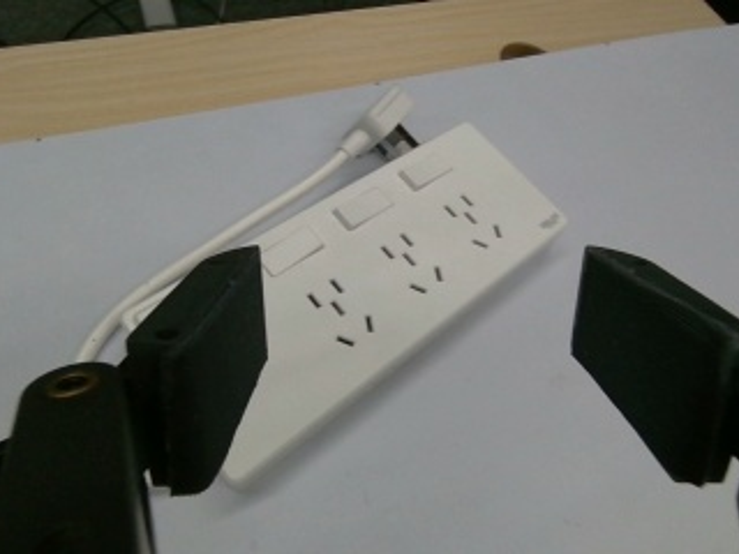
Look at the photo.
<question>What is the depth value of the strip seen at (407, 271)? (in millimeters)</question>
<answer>239 millimeters</answer>
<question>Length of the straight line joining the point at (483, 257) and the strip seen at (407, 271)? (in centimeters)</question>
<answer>4.1 centimeters</answer>
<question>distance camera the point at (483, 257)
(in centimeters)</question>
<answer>25.0 centimeters</answer>
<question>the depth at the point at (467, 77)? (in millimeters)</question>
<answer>347 millimeters</answer>
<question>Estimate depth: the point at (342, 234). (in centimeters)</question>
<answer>24.2 centimeters</answer>
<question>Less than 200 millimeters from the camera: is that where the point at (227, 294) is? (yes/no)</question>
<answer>yes</answer>
